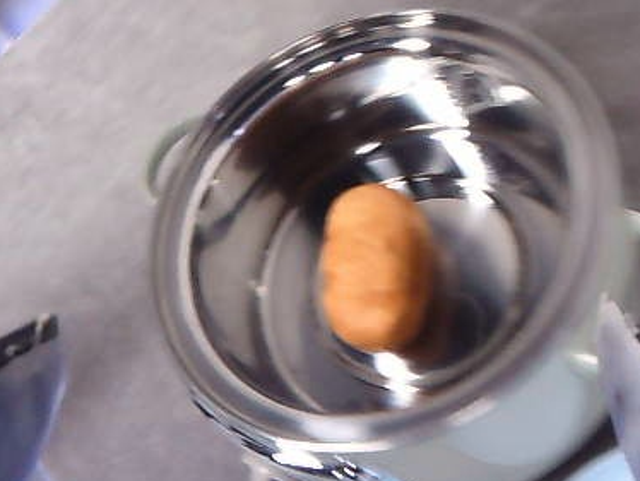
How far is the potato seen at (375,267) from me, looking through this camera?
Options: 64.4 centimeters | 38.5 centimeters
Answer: 38.5 centimeters
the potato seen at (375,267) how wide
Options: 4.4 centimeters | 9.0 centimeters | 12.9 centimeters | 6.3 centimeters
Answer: 6.3 centimeters
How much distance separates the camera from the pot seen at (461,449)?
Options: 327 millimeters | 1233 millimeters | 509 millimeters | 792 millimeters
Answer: 327 millimeters
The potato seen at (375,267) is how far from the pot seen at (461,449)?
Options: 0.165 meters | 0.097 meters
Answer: 0.097 meters
